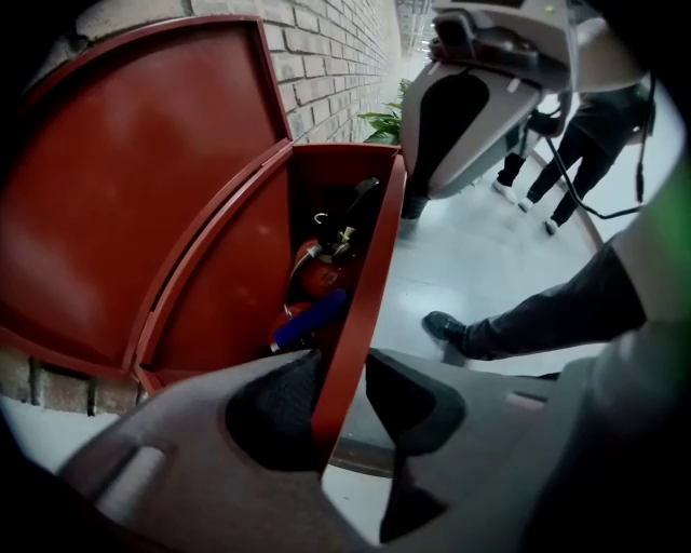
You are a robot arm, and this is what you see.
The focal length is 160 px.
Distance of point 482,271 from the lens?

0.750 metres

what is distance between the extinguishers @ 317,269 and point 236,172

0.173 metres

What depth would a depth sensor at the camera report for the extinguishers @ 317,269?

0.250 metres

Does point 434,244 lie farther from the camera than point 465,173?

Yep

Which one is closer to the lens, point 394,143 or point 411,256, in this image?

Point 394,143

